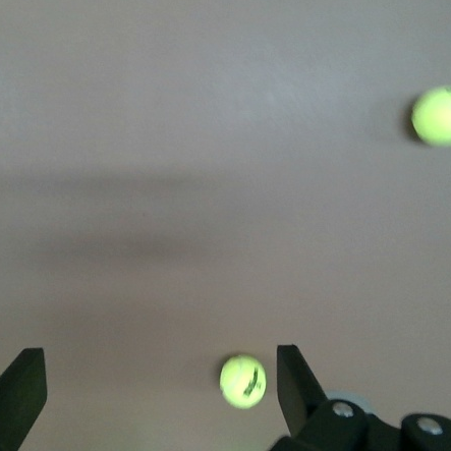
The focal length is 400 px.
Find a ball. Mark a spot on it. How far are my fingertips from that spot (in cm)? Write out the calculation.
Where the fingertips would meet: at (161, 351), depth ≈ 16.4 cm
Ball: at (444, 115), depth ≈ 46.8 cm
Ahead = object depth − fingertip depth = 46.8 − 16.4 = 30.4 cm
Right of the fingertips ≈ 31.8 cm
Down from the fingertips ≈ -17.1 cm
Distance = √(ahead² + right² + down²) = √(30.4² + 31.8² + (-17.1)²) = 47.2 cm
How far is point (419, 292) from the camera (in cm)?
57.1
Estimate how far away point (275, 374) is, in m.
0.618
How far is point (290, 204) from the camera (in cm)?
56.1
